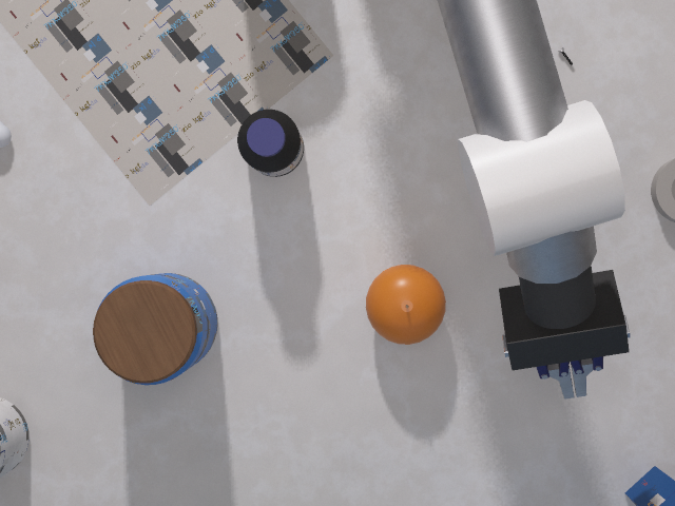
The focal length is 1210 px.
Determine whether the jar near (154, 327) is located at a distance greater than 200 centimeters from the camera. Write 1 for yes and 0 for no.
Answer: 0
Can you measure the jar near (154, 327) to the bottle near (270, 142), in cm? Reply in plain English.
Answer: Measured point to point, the jar near (154, 327) and the bottle near (270, 142) are 17.2 centimeters apart.
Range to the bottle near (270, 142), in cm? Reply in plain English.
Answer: The bottle near (270, 142) is at a depth of 96.6 centimeters.
